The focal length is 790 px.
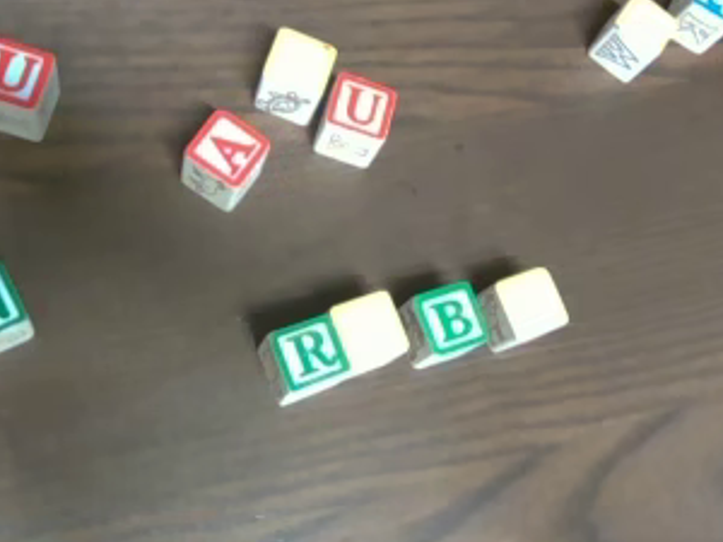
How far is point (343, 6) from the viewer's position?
43.7cm

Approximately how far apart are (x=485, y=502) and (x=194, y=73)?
256 mm

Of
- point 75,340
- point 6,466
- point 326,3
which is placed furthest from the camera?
point 326,3

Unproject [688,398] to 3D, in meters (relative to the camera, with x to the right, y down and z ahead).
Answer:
(0.171, 0.068, 0.421)

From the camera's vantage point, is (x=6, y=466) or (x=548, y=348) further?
(x=548, y=348)

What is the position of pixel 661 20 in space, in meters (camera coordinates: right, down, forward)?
(0.164, -0.138, 0.456)

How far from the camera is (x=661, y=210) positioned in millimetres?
454

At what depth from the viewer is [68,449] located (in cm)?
32.5

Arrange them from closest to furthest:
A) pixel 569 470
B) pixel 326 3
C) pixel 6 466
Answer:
pixel 6 466 → pixel 569 470 → pixel 326 3

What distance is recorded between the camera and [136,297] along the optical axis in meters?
0.355

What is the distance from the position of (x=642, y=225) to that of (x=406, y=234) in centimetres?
13.9

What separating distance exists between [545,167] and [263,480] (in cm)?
22.9

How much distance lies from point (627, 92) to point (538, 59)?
0.188 feet

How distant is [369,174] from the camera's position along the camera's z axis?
1.343 ft

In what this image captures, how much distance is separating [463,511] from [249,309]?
0.139 m

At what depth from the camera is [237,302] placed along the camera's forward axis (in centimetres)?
36.7

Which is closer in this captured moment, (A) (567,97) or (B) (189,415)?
(B) (189,415)

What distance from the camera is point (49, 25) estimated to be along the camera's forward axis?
385mm

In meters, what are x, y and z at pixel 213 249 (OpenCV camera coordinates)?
(-0.071, -0.010, 0.372)

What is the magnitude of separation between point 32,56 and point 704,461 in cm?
38.3

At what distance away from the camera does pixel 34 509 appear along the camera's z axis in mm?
314

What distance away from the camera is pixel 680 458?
409 millimetres
